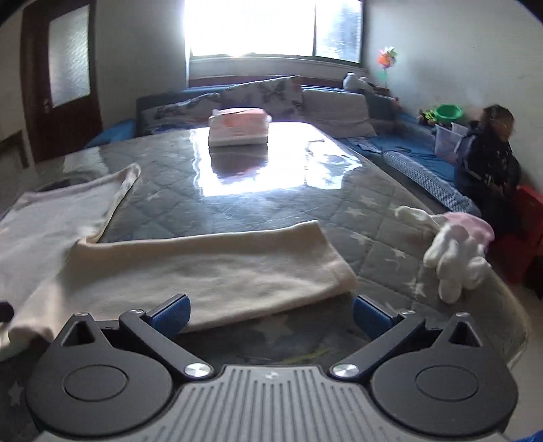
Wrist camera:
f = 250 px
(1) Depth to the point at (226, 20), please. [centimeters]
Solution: ~191.9 centimeters.
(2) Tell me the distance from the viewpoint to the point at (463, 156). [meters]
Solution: ~1.045 meters.
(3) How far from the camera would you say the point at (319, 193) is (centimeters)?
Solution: ~30.6 centimeters.
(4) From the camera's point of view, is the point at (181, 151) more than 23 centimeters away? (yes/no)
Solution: Yes.
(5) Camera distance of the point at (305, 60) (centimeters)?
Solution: ~227.3 centimeters.
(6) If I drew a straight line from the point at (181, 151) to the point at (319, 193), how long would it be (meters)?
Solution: ~0.296 meters.
